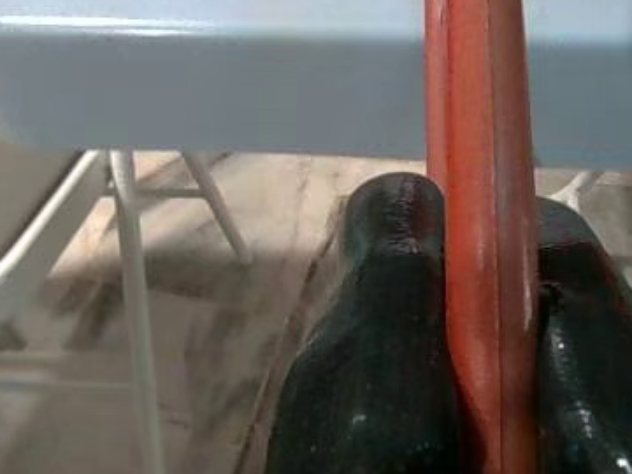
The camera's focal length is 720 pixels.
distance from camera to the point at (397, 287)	3 in.
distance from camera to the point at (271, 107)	8 in.
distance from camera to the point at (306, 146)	8 in.
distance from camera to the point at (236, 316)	42 in.
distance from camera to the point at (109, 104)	8 in.
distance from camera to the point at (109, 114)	8 in.
